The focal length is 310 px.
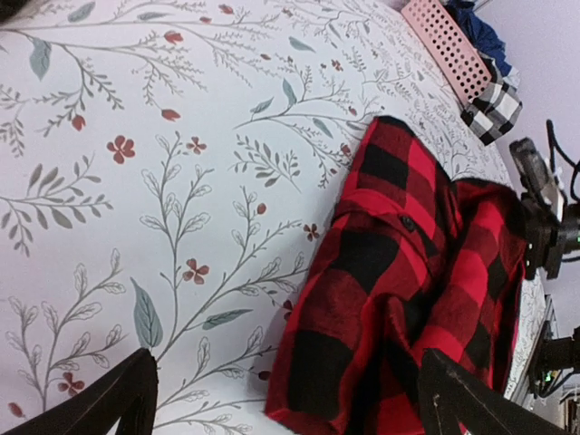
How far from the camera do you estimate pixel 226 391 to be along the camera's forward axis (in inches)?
5.53

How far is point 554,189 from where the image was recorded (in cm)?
23.8

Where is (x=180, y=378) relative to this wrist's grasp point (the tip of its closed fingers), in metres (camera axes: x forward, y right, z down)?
(0.038, -0.053, 0.029)

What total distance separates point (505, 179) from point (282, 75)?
21.34 inches

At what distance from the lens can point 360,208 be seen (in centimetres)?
20.5

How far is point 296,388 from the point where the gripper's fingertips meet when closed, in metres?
0.050

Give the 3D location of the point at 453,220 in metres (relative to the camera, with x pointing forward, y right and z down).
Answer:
(0.254, 0.151, 0.007)

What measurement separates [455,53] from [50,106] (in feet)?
2.032

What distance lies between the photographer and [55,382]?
9.8 centimetres

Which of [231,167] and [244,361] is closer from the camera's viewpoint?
[244,361]

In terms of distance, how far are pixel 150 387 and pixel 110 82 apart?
0.555 ft

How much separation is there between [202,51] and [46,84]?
0.381 ft

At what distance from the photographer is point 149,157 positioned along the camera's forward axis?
0.525 feet

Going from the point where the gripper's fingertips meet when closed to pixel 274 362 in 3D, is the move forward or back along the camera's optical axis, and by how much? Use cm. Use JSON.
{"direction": "forward", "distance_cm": 5.6}

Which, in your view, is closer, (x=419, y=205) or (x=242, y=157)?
(x=242, y=157)

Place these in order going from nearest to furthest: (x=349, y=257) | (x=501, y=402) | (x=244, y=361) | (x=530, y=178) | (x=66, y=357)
(x=501, y=402) → (x=66, y=357) → (x=244, y=361) → (x=349, y=257) → (x=530, y=178)

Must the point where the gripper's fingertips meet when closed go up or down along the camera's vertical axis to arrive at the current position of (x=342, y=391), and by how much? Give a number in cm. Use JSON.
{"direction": "down", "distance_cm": 3.8}

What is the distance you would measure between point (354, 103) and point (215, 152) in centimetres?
16.7

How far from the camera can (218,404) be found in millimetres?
136

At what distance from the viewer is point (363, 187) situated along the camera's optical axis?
0.219 metres

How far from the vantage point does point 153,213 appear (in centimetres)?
15.2

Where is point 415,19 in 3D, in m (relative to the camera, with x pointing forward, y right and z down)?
(0.509, 0.261, -0.395)

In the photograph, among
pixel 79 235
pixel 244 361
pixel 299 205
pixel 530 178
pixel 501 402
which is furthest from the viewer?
pixel 530 178

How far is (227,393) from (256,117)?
177 millimetres

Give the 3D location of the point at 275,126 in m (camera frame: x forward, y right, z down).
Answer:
(0.219, -0.008, -0.063)

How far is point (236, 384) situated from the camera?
14.5 centimetres
